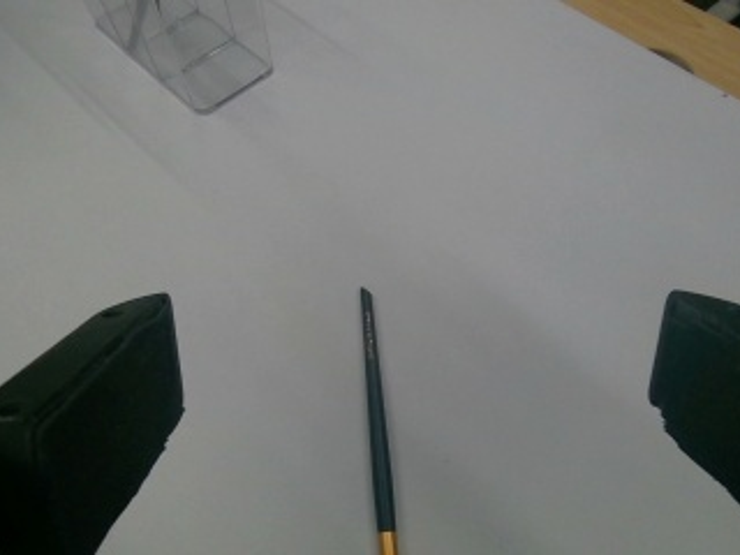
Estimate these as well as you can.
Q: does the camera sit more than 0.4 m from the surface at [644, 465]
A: no
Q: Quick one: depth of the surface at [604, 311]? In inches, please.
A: roughly 10 in
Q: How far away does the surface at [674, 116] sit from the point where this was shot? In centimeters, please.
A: roughly 31 cm
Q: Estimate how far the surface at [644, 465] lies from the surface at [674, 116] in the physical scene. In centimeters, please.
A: roughly 22 cm
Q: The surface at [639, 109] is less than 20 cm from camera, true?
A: no
